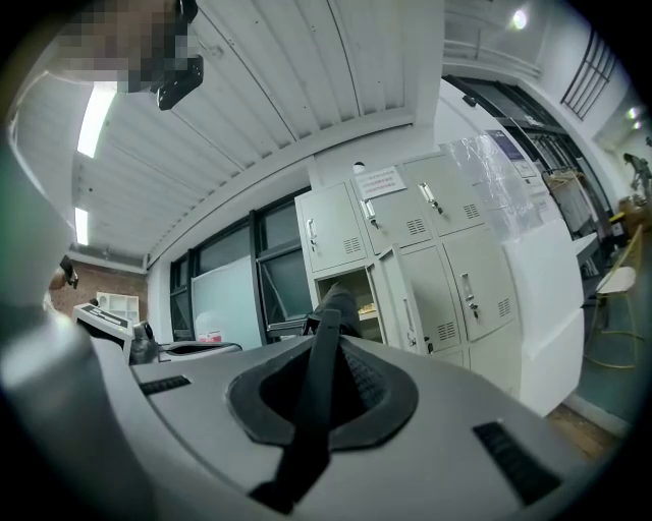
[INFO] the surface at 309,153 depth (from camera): 140.3 centimetres.
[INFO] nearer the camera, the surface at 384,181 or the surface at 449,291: The surface at 449,291.
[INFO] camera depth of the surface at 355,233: 68.3 centimetres.
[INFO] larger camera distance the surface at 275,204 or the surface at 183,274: The surface at 183,274.
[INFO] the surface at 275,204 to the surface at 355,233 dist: 155.1 centimetres.
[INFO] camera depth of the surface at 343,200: 72.9 centimetres.
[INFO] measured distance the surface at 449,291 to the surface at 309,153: 166.1 centimetres.
